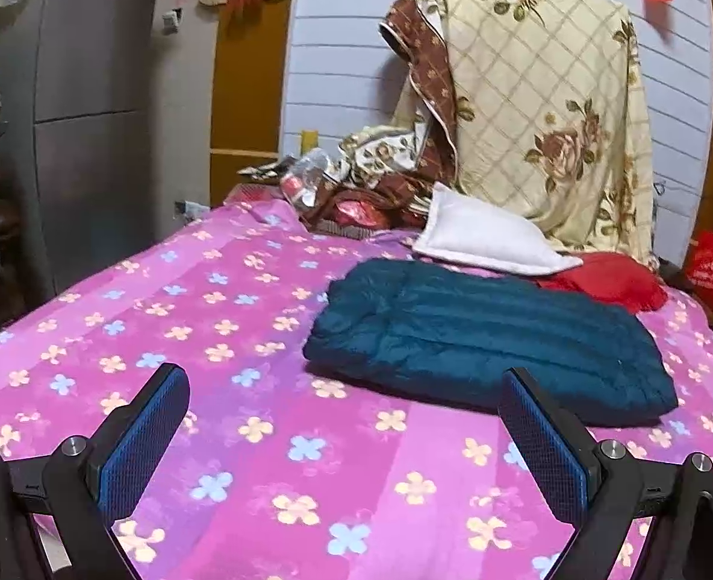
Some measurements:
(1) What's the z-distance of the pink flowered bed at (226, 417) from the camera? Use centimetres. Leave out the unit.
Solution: 38.7
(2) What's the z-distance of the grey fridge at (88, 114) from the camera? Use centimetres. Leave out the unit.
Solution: 91.9
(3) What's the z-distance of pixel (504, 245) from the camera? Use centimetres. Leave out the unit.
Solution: 86.3
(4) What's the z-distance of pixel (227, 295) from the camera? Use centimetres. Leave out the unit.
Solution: 63.4
